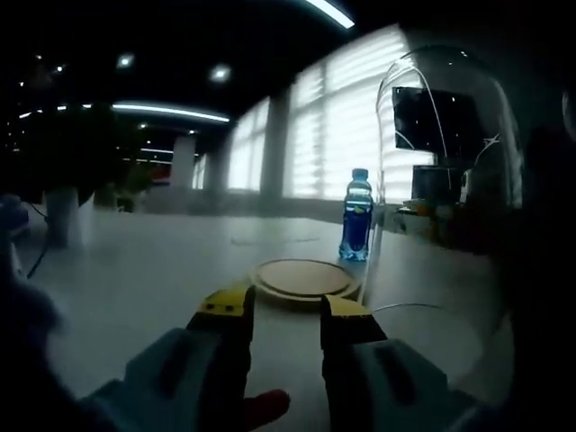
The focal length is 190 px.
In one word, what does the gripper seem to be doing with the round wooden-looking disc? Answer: Grasping
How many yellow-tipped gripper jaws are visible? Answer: There are two yellow-tipped gripper jaws.
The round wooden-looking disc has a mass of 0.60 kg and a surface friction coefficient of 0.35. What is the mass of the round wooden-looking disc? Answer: The mass of the round wooden-looking disc is 0.60 kg.
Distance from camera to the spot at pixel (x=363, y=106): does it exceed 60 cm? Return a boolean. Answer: True
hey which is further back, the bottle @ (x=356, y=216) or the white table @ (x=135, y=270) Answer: The bottle
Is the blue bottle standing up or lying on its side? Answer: The blue bottle is standing upright.
